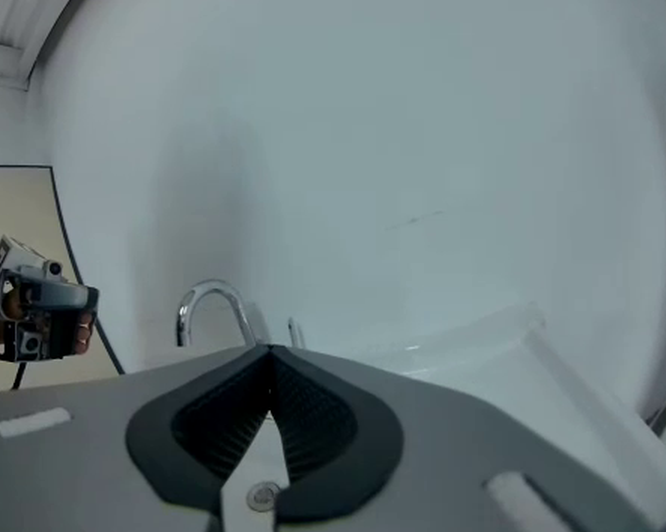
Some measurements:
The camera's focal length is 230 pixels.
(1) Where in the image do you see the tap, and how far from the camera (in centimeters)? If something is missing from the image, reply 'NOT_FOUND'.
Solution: 187,308, 29.4cm
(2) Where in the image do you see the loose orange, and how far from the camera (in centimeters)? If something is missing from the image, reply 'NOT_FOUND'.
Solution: NOT_FOUND
